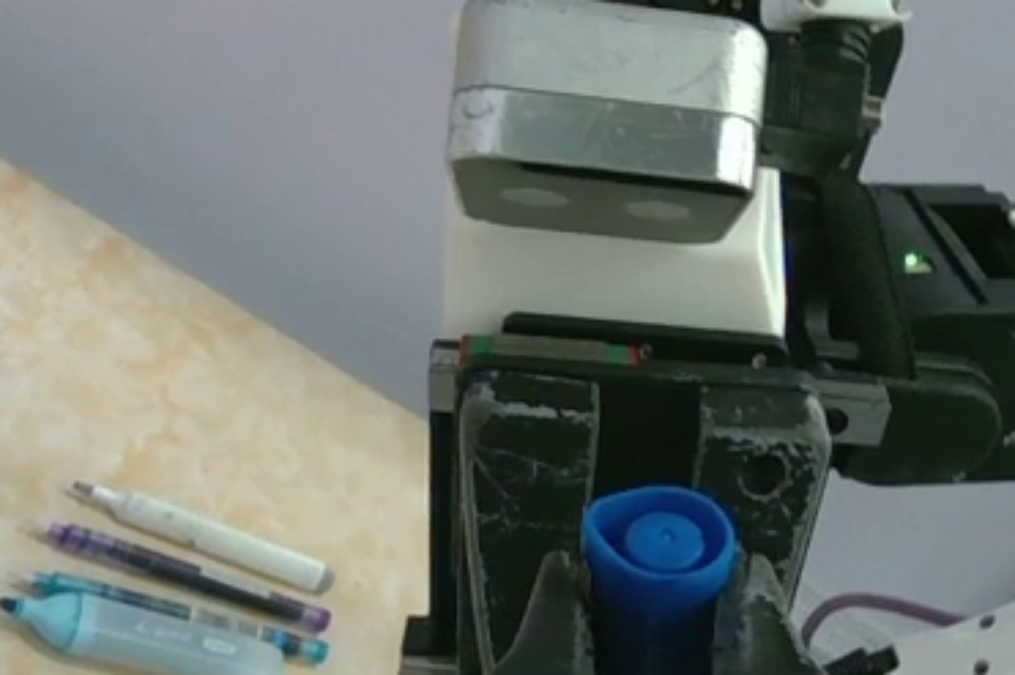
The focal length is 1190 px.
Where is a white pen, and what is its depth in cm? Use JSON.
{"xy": [129, 506], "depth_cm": 47.2}
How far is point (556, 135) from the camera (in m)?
0.157
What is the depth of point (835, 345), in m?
0.274
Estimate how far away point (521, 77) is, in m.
0.157
